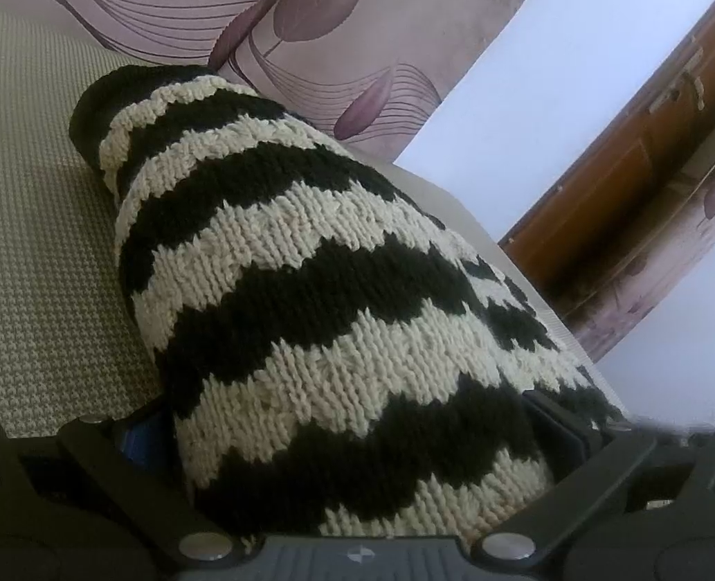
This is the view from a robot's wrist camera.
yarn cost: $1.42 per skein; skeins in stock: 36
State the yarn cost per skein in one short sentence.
The yarn costs $1.42 per skein.
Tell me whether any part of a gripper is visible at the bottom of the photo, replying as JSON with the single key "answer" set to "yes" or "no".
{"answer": "yes"}
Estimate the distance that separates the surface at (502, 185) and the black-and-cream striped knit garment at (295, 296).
I get 71.7 cm.
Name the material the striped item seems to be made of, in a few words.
Knitted yarn
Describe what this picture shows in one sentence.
A rolled or folded black-and-cream striped knit item lies on a beige woven surface in front of a robot gripper, with a leaf-patterned backdrop and a brown wooden door or frame behind it.
